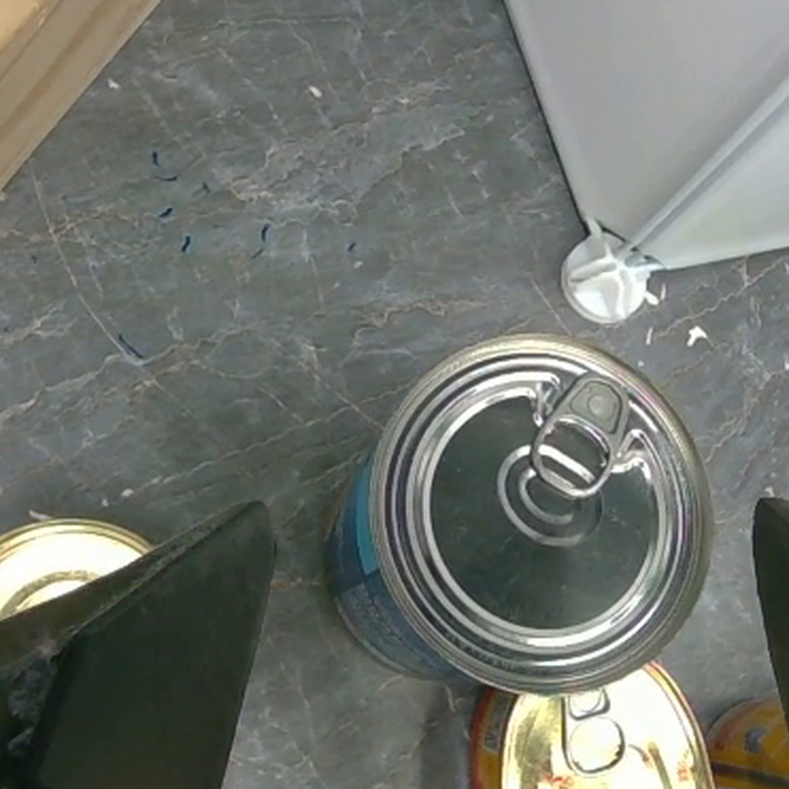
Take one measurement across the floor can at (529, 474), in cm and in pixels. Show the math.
Real span ≈ 8.3 cm
Edge pixels: (498, 686), (550, 338)
Span in pixels = sqrt((550 - 498)^2 + (686 - 338)^2) = 352 px
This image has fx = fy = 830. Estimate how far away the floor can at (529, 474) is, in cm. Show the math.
Distance from the camera = focal length * real span / span in pixels = 830 * 8.3 / 352 = 19.6 cm
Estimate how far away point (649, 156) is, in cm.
29.3
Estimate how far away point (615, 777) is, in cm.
25.4
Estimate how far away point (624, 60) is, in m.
0.29
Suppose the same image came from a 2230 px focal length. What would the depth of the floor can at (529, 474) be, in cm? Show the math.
Distance from the camera = focal length * real span / span in pixels = 2230 * 8.3 / 352 = 52.6 cm
